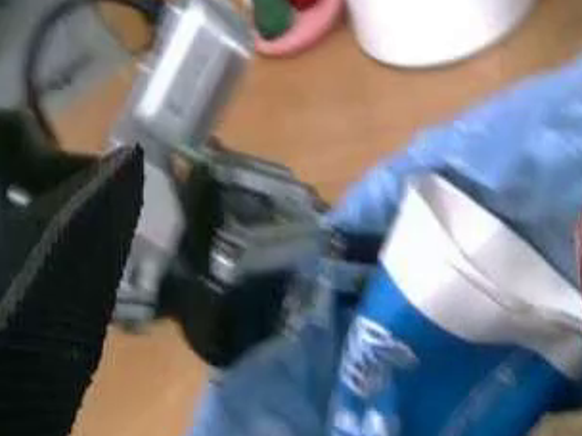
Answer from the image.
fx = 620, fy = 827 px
[request] camera to the spot at pixel (85,21) distance pls
Give it in centimetres. Round it. Return JSON.
[reply] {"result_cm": 169}
[request] Where along the depth axis is the spot at pixel (538,377), counting from the camera? Give it in centimetres. Round it. Return JSON.
[reply] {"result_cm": 25}
[request] hey which is further back, the spot at pixel (249,102) or the spot at pixel (427,96)
Return JSON.
[reply] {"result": "spot at pixel (249,102)"}
[request] the depth at the spot at pixel (355,423)? Give it in centimetres. Round it. Return JSON.
[reply] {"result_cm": 24}
